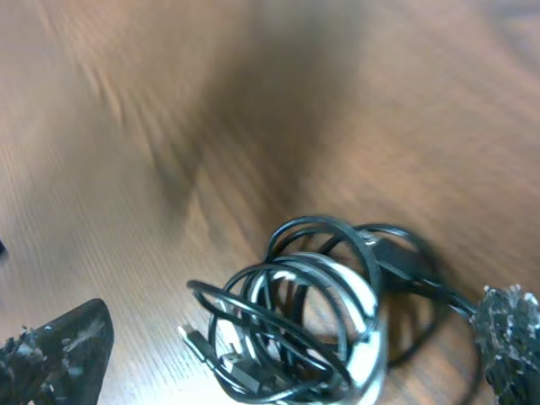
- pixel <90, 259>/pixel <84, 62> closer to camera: pixel <90, 259>
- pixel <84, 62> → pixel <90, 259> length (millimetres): 243
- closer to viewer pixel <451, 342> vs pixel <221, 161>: pixel <451, 342>
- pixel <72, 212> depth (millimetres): 334
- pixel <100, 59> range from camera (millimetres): 408
